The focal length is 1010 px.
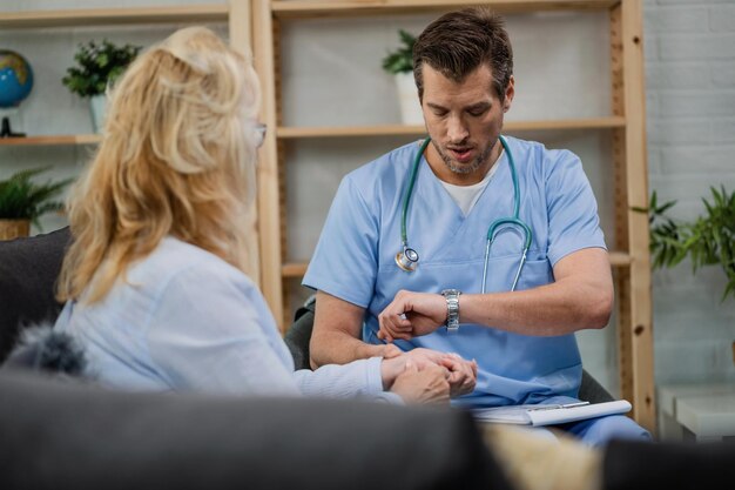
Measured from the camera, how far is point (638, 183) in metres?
3.04

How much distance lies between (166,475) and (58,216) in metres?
3.04

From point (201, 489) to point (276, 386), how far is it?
1.47ft

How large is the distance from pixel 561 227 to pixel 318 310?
50 centimetres

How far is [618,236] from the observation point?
3.25 meters

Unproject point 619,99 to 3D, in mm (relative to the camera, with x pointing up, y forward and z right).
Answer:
(462, 3201, 799)

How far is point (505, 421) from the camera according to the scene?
1634 mm

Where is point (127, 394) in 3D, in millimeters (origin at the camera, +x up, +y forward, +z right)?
(-100, 676, -161)

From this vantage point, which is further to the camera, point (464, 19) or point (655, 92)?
point (655, 92)

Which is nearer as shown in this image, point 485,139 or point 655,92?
point 485,139

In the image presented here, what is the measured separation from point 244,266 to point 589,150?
242 cm

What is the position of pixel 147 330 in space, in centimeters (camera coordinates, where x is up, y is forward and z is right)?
(-9, 101, -22)

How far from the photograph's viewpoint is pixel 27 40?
136 inches

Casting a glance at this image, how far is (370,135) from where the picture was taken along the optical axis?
3.42 metres

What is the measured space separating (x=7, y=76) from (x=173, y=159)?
243 centimetres

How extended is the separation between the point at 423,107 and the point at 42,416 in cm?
146

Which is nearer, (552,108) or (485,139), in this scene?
(485,139)

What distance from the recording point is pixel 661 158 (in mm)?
3395

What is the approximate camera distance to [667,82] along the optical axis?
3.39 m

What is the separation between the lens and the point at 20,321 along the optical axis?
1247 mm

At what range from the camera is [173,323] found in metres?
1.00
